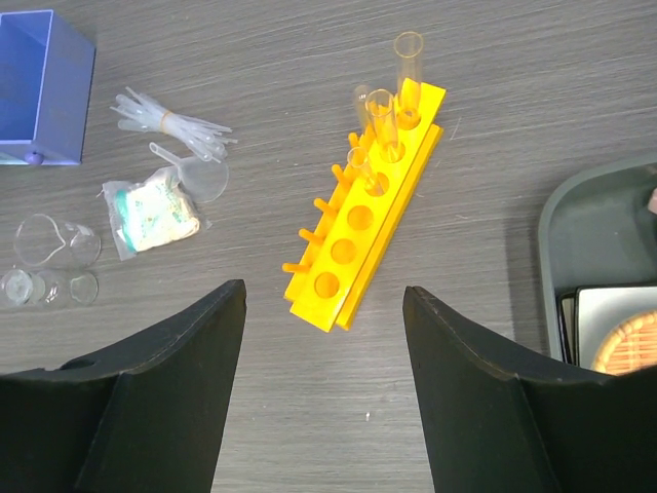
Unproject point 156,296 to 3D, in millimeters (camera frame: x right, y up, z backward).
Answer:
(-205, -59, -473)

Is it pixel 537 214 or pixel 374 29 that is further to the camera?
pixel 374 29

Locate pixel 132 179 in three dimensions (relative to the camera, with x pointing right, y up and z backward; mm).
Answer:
(-247, 84, -501)

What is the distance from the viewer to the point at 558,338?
1.083ft

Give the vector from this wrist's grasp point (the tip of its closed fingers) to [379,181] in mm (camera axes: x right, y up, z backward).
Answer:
(44, 73, -191)

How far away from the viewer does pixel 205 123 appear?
18.16 inches

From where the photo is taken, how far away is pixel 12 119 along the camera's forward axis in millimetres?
503

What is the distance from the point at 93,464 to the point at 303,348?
1.235 ft

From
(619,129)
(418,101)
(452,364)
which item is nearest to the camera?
(452,364)

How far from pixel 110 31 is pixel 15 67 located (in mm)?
124

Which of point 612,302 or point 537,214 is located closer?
point 612,302

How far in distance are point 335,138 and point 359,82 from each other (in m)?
0.07

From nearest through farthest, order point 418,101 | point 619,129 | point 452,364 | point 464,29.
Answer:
point 452,364, point 418,101, point 619,129, point 464,29

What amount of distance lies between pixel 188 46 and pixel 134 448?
54.7 cm

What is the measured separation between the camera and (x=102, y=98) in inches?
20.73

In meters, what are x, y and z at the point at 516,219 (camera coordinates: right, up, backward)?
(0.188, 0.027, -0.402)

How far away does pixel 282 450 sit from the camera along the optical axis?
420mm

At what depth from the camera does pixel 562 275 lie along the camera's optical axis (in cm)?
38.3

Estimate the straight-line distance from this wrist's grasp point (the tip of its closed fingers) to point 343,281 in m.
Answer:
0.19

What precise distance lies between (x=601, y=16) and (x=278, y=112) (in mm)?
353

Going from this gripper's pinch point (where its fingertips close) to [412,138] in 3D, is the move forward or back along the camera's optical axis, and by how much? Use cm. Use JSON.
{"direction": "forward", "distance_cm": 19.2}

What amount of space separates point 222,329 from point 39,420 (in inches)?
2.75

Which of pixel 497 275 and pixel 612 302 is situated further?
pixel 497 275

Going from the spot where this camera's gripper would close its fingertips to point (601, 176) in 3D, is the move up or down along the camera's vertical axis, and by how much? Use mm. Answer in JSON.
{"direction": "up", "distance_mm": 77}

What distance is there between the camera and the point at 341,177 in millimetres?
405

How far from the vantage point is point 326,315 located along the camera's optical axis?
0.34m

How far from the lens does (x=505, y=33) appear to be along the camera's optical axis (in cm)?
42.7
